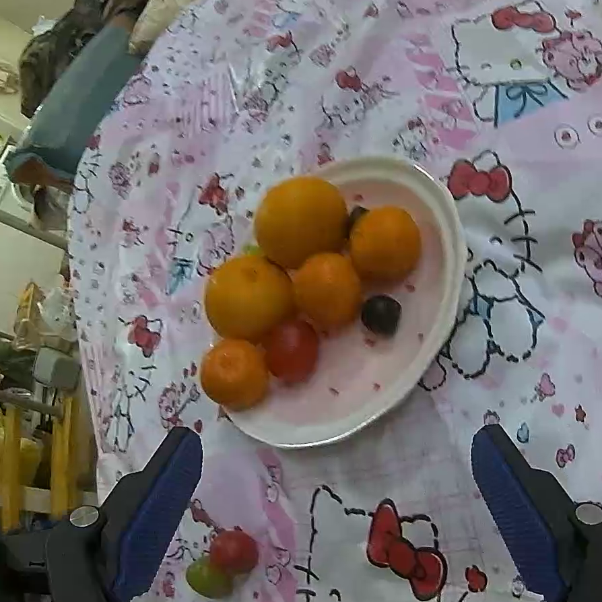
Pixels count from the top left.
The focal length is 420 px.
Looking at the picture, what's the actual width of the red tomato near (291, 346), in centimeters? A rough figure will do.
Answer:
3 cm.
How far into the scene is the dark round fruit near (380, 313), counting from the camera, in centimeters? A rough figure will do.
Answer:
23 cm.
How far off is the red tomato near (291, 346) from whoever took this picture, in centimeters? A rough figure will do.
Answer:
26 cm.
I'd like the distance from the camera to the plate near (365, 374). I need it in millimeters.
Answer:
240 mm.
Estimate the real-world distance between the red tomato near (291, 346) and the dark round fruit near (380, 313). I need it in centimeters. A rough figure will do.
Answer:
6 cm.
